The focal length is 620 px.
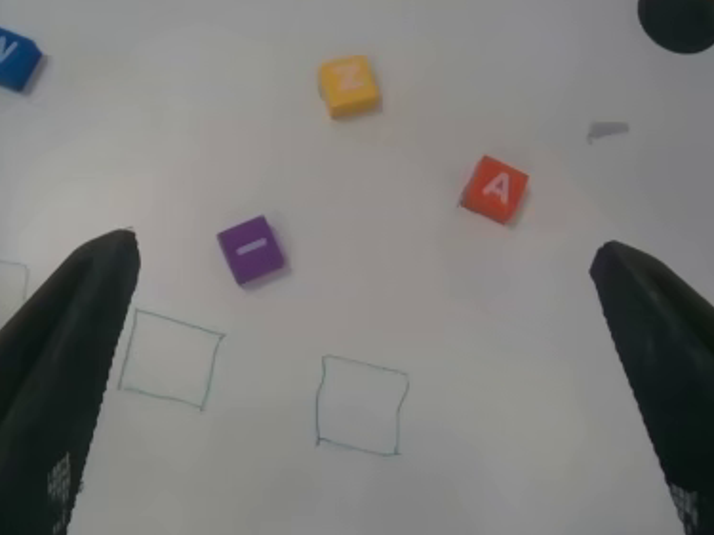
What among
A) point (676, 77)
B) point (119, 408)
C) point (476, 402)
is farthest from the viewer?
point (676, 77)

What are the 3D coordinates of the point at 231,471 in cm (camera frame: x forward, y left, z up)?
(33.5, 6.9, -11.3)

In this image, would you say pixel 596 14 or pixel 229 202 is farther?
pixel 596 14

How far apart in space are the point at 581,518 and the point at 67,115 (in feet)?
1.258

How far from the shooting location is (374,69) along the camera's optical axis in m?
0.397

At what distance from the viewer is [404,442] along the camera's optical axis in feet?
1.148

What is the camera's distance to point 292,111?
38.4 centimetres

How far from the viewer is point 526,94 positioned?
406 millimetres

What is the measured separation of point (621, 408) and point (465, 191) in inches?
6.17

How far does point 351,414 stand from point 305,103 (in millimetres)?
191

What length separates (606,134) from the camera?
1.333 feet

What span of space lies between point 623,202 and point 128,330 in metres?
0.311

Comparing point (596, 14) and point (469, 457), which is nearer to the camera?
point (469, 457)

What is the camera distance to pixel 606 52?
0.419 m

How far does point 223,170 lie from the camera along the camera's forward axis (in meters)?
0.371

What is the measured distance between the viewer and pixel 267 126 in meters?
0.380

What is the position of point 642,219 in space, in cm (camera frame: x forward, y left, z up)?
(39.7, -17.7, 2.9)

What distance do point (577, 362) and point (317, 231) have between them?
0.173 meters

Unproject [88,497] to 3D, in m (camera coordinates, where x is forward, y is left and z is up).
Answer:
(0.322, 0.146, -0.125)

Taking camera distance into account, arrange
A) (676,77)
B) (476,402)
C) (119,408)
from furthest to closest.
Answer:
(676,77) → (476,402) → (119,408)

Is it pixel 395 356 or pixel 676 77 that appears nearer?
pixel 395 356

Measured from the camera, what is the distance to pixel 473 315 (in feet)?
1.217

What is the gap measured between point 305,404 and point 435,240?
0.124 meters
